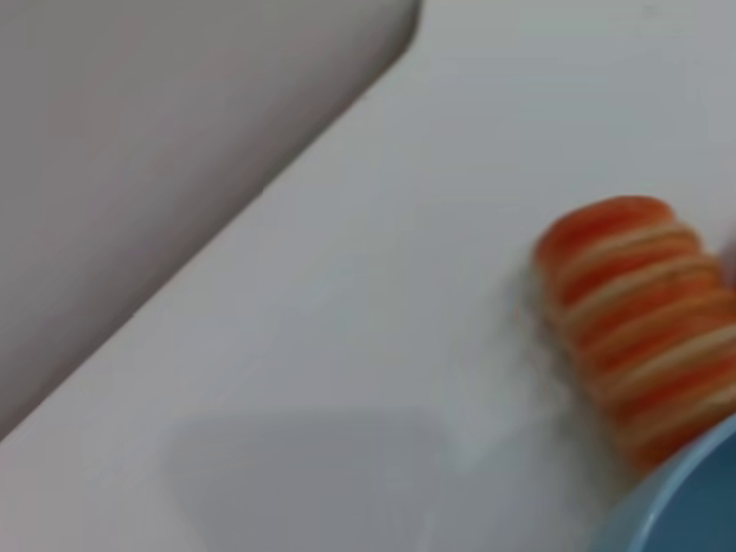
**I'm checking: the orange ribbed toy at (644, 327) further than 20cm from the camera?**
yes

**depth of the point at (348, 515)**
29.4cm

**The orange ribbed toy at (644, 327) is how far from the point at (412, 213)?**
11.4cm

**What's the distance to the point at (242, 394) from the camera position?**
32.2cm

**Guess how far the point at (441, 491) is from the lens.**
29.6cm

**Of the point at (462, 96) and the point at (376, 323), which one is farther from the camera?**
the point at (462, 96)

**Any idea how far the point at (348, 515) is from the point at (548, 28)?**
24.5cm

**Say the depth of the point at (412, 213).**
35.8cm

